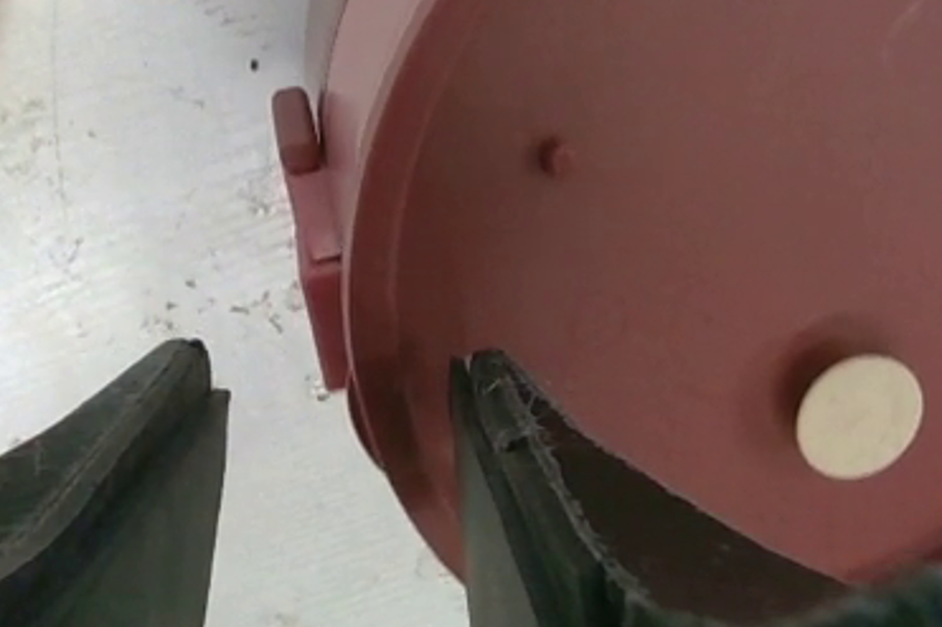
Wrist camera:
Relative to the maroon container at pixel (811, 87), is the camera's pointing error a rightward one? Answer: No
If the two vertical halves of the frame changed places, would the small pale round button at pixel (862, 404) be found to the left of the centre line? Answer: Yes
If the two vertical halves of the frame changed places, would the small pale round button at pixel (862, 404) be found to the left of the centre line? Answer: Yes
